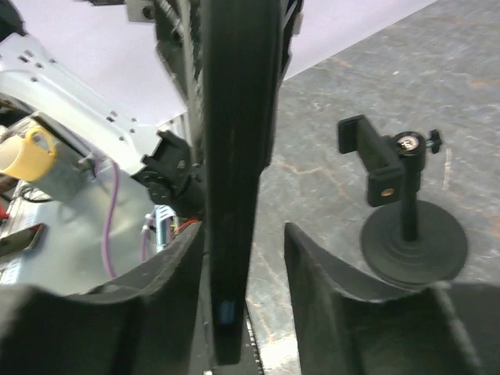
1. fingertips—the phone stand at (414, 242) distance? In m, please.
~0.271 metres
